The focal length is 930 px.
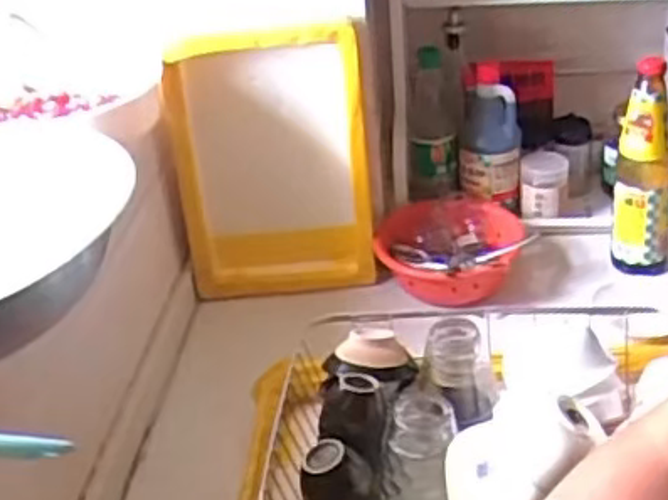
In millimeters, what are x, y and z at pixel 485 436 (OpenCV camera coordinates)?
(126, 154, 775)

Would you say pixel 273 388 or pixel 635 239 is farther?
pixel 635 239

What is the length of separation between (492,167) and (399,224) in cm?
15.2

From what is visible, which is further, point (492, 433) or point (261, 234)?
point (261, 234)

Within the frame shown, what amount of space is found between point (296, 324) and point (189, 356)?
0.156m

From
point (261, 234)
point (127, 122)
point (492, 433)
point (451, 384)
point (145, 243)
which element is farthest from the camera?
point (261, 234)

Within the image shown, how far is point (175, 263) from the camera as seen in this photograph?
1173mm

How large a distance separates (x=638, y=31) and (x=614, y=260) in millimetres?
368

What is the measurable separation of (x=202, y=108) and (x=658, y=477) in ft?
2.622

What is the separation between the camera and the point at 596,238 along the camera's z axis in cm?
126.2

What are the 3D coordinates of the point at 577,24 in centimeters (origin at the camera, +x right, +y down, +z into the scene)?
(36.3, -33.6, 134.4)

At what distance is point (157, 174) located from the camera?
1108mm

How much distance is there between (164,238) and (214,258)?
86mm

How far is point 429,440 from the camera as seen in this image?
2.656ft

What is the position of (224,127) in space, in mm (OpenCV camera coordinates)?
(-130, -149, 1138)

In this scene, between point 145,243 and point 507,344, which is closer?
point 507,344

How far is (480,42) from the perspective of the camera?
4.170 ft

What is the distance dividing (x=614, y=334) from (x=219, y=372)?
18.60 inches

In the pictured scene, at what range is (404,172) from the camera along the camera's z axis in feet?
4.165

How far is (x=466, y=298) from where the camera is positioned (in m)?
1.137

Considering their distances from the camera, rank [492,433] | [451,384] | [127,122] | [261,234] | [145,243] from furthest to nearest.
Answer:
[261,234]
[145,243]
[127,122]
[451,384]
[492,433]

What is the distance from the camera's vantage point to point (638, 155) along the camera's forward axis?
108.9cm

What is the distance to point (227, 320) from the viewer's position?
1.219m
